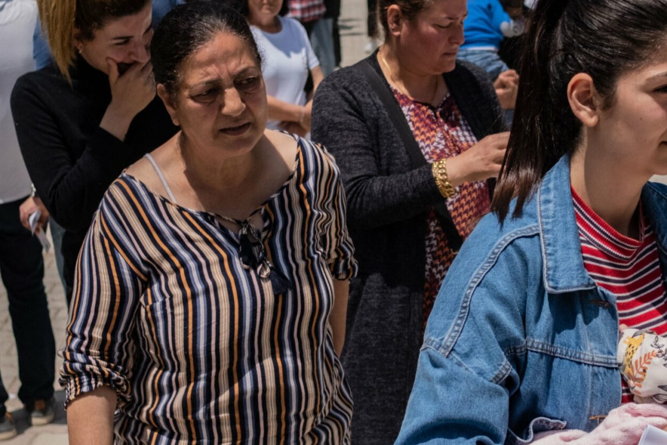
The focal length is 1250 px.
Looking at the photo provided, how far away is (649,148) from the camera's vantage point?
6.55ft

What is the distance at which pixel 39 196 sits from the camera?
12.5ft

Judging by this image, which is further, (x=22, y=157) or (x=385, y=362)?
(x=22, y=157)

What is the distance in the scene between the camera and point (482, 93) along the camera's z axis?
3731 mm

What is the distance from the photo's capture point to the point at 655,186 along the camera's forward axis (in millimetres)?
2205

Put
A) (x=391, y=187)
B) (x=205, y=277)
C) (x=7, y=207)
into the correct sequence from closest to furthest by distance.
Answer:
(x=205, y=277) < (x=391, y=187) < (x=7, y=207)

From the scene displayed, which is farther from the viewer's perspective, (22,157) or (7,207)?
(7,207)

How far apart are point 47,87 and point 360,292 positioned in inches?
43.6

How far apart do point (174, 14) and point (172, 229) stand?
0.50m

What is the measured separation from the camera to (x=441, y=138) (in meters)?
3.53

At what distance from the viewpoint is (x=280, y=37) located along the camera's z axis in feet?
19.9

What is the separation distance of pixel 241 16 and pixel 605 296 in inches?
49.3

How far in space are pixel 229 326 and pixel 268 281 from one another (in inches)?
5.3

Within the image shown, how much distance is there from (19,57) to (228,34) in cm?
286

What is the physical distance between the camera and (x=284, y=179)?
285 centimetres

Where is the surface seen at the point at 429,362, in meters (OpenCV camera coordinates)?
(0.15, 0.22, 1.95)

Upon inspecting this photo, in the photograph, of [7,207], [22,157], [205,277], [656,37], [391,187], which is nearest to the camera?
[656,37]

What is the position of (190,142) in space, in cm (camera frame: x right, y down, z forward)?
(-32, -18, 280)

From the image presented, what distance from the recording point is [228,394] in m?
2.67

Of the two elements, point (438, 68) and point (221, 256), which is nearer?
point (221, 256)

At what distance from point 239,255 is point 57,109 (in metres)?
1.23

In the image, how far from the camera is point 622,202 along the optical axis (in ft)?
6.88

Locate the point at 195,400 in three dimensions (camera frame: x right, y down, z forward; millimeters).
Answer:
(-289, 375, 2670)
